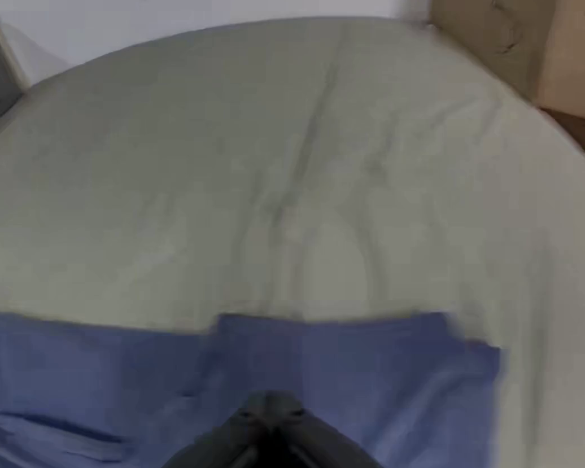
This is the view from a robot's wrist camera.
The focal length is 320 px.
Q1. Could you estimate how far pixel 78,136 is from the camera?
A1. About 0.473 m.

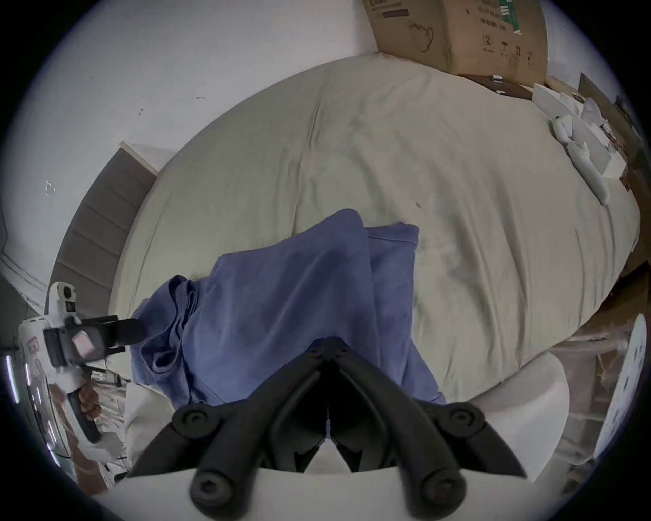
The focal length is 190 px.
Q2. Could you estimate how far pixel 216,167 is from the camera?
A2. About 0.377 m.

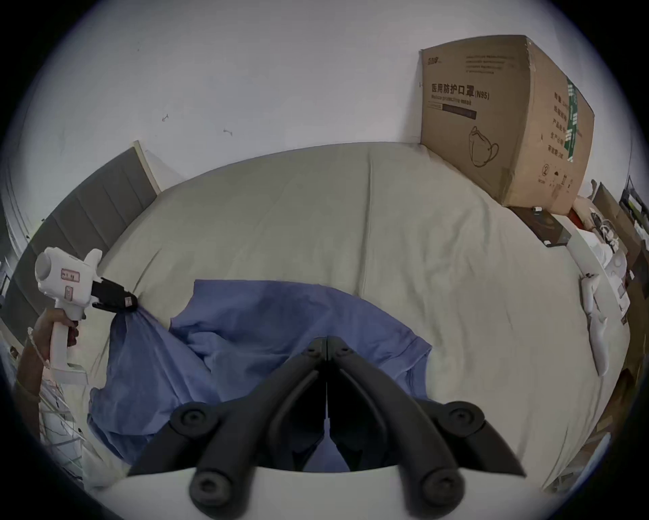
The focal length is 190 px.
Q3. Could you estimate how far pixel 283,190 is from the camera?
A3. About 0.468 m.

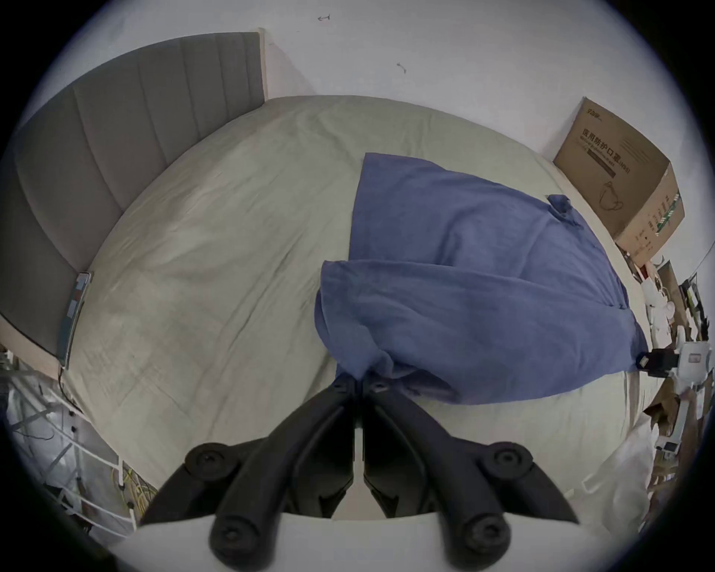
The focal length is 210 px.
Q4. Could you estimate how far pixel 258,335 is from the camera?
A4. About 0.152 m.

